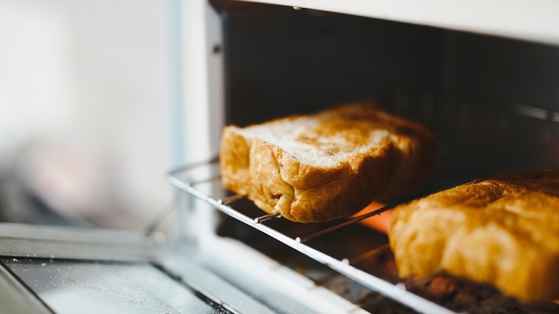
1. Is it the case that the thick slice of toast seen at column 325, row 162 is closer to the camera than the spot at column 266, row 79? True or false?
True
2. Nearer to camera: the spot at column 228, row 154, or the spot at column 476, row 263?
spot at column 476, row 263
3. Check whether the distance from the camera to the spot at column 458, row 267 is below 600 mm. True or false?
True
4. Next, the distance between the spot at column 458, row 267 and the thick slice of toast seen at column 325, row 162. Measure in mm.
111
